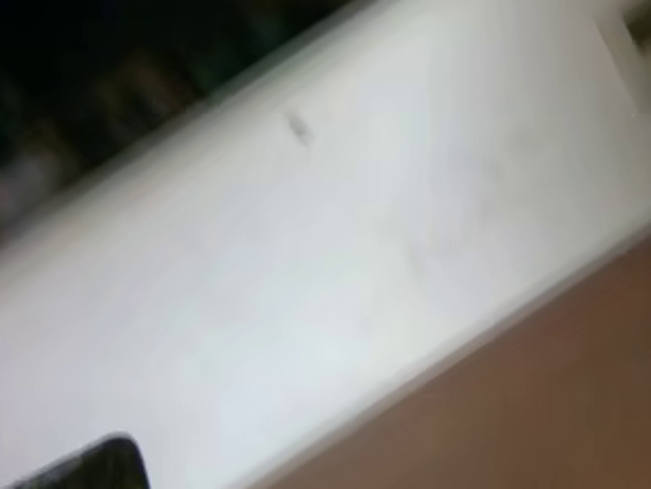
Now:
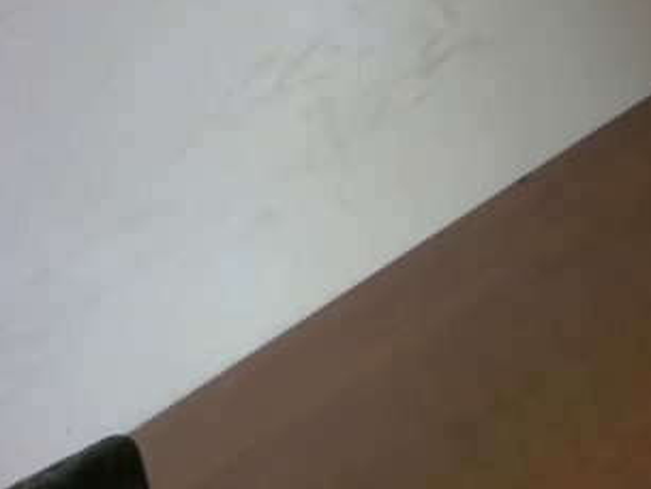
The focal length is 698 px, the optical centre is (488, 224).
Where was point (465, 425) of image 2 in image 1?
[521, 487]
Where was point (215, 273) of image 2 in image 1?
[327, 367]
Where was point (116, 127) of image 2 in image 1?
[264, 269]
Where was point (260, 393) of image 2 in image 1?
[365, 457]
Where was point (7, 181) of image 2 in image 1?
[188, 309]
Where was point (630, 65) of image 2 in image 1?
[628, 208]
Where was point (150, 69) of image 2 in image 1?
[289, 230]
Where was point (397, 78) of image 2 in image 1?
[459, 227]
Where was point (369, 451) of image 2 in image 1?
out of view
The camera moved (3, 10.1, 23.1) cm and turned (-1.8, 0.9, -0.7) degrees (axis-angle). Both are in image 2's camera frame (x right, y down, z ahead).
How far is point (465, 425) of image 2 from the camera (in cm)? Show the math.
Same point in image 1: (521, 487)
Lens distortion: small
Without the rotation = (521, 487) rotated by (1.8, -0.9, 0.7) degrees = (507, 462)
Disparity in x = 507 - 465 = 42 px
Pixels from centre = 507 - 488 = 19 px
Depth = (focal length * move right - pixels from centre * move ahead) / disparity = (698 * 3 - 19 * 23.1) / 42 = (2094 - 438.9) / 42 = 1655.1 / 42 = 39.4 cm
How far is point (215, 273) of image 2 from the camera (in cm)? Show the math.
Same point in image 1: (327, 367)
Lens distortion: small
Without the rotation = (327, 367) rotated by (1.8, -0.9, 0.7) degrees = (315, 343)
Disparity in x = 315 - 215 = 100 px
Pixels from centre = 315 - 488 = -173 px
Depth = (focal length * move right - pixels from centre * move ahead) / disparity = (698 * 3 - (-173) * 23.1) / 100 = (2094 - (-3996.3)) / 100 = 6090.3 / 100 = 60.9 cm
